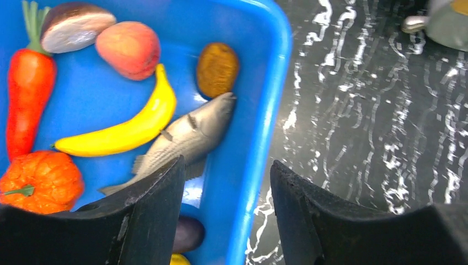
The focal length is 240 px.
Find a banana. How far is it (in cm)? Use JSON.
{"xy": [119, 138], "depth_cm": 28.0}
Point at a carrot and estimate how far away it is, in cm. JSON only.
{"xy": [33, 66], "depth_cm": 25.5}
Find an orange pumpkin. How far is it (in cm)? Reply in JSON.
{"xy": [41, 181], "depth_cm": 25.1}
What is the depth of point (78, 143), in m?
0.278
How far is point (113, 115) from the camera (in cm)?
30.6
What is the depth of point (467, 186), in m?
0.413
